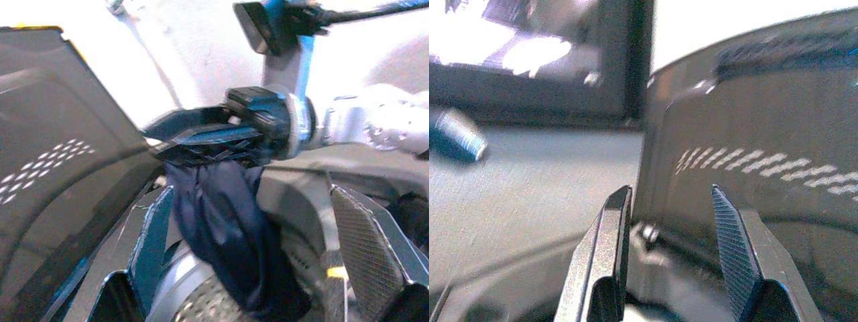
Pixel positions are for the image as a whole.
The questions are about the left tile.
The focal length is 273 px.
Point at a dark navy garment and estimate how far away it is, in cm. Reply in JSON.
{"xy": [228, 235], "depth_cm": 40.2}
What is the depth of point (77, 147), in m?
0.368
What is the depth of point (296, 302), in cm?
43.8
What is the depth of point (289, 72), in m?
0.215
